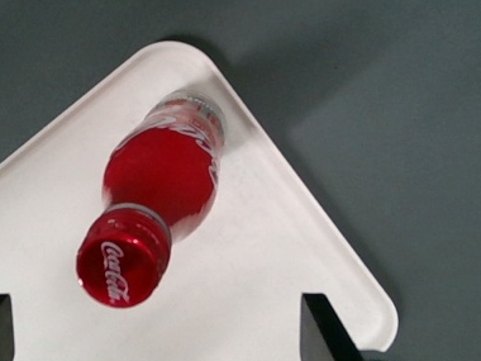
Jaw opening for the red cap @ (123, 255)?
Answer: 29mm
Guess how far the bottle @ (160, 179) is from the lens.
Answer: 199mm
